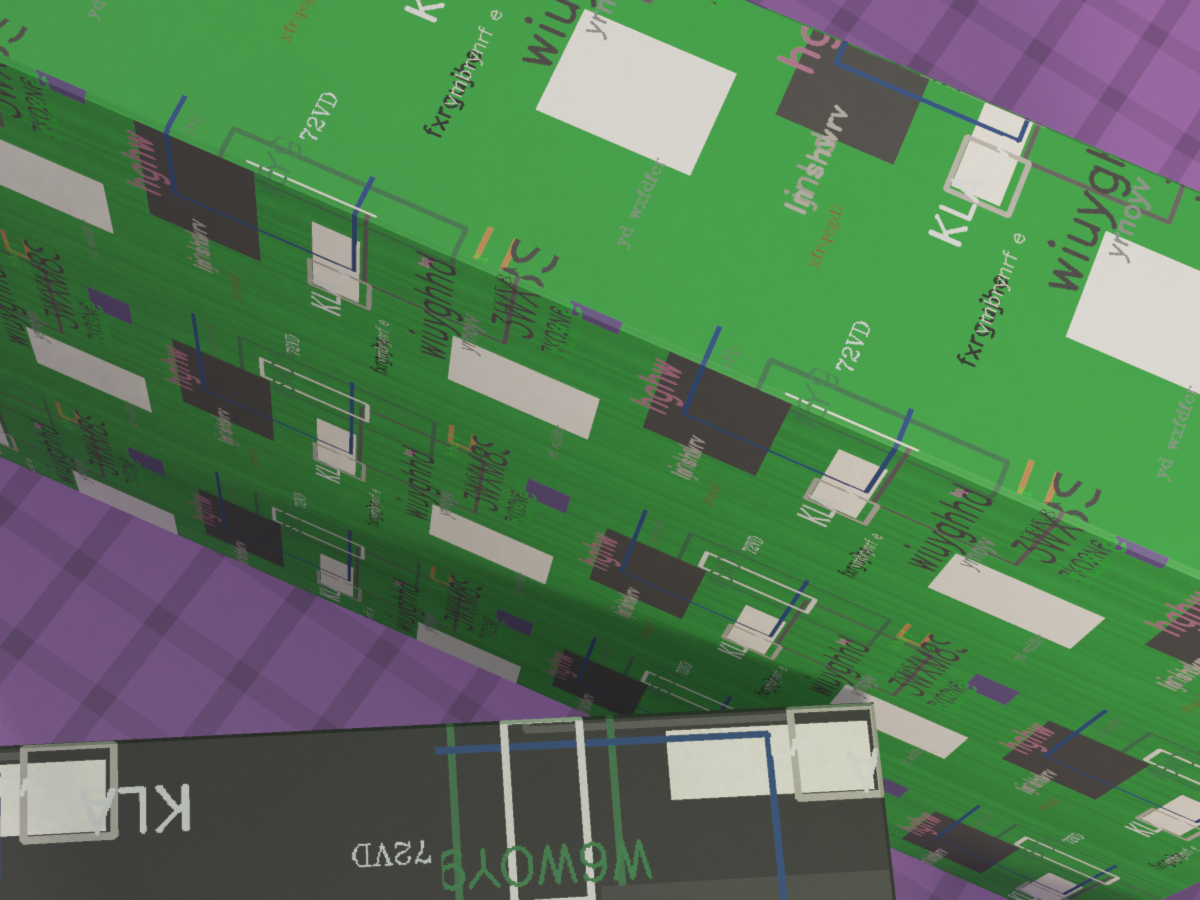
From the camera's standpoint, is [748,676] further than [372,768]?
Yes

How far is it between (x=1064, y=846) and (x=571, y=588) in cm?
10.5

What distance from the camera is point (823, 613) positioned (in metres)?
0.378

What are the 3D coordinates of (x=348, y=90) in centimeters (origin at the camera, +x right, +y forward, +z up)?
(-3.4, 31.8, 4.8)

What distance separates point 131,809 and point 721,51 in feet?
0.515

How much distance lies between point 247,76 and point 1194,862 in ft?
0.716

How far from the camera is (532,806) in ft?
1.283

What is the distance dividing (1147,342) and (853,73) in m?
0.054

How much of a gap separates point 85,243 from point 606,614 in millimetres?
118

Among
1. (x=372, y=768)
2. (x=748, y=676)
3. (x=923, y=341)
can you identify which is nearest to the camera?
(x=923, y=341)

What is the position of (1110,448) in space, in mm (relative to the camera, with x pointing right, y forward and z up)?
(67, 312, 0)

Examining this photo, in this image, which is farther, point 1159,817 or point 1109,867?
point 1109,867

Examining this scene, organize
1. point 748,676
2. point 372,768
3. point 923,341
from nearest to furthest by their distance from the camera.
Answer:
1. point 923,341
2. point 372,768
3. point 748,676

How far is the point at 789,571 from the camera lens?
0.367 m

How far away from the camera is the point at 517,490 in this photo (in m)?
0.385

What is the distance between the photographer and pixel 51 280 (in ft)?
1.263

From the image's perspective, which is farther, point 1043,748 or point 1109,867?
point 1109,867

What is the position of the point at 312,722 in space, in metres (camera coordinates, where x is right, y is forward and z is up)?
(-0.059, 0.487, -0.056)

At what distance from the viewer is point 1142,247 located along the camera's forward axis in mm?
322

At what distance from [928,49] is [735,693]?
0.620 ft

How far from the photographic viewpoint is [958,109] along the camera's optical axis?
32.7 cm

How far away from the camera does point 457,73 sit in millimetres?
320

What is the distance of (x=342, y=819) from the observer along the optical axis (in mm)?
387
